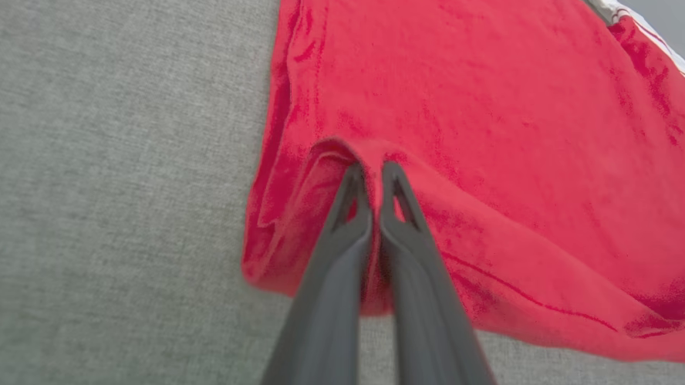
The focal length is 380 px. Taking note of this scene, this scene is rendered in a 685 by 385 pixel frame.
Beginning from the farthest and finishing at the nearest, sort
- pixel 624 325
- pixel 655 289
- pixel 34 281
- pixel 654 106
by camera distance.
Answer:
pixel 654 106
pixel 655 289
pixel 624 325
pixel 34 281

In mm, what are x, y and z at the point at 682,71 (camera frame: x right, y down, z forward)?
(290, -102, 276)

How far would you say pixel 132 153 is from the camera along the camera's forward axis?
0.434 feet

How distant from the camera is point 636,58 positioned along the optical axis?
26.5 cm

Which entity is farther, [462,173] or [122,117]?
[462,173]

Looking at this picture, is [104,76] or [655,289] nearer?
[104,76]

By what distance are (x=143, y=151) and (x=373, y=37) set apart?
114 millimetres

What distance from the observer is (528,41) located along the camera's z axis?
22.5 centimetres

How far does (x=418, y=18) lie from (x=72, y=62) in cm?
15.8

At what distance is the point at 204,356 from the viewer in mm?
124

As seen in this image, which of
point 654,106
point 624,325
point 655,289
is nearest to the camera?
point 624,325

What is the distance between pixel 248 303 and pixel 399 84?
11.7 cm

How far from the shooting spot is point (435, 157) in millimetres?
169

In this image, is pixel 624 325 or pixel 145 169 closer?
pixel 145 169

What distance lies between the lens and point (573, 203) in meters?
0.19

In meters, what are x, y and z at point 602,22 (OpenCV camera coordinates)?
(0.203, -0.132, 0.259)

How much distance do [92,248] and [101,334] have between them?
0.083ft

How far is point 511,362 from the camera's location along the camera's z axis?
154 millimetres

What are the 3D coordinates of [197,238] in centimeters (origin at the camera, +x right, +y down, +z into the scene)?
(-4.7, 1.5, 13.1)

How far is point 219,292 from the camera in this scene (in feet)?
0.42

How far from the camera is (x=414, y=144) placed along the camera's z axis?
16.8 cm

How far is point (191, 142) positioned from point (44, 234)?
50 millimetres

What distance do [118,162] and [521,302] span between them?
15.4 cm
